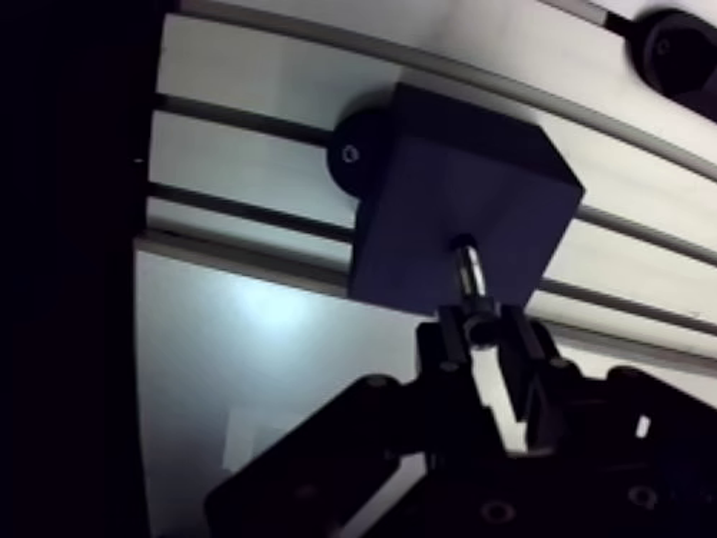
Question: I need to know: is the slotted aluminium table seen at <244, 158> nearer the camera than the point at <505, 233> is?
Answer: no

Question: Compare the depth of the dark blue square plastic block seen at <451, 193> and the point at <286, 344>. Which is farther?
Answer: the point at <286, 344>

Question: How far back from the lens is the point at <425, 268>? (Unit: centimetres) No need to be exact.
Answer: about 22 centimetres

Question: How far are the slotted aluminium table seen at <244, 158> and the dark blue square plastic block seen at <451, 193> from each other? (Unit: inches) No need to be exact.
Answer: about 5 inches

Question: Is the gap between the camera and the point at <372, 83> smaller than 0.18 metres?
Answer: no

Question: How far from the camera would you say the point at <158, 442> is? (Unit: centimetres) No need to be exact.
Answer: about 39 centimetres

